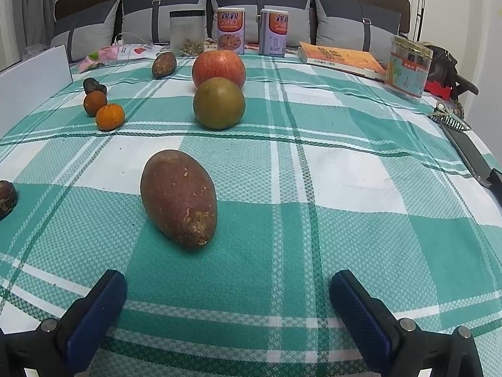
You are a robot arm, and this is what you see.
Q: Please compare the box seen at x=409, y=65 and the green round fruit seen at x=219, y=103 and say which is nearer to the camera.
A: the green round fruit
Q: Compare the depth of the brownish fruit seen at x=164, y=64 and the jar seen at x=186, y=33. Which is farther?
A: the jar
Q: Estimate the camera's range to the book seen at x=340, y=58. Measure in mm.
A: 440 mm
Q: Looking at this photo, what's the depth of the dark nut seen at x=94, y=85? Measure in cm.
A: 28.4 cm
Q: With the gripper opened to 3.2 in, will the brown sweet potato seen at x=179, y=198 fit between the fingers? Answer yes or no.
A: yes
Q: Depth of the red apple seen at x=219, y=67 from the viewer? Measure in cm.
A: 25.0 cm
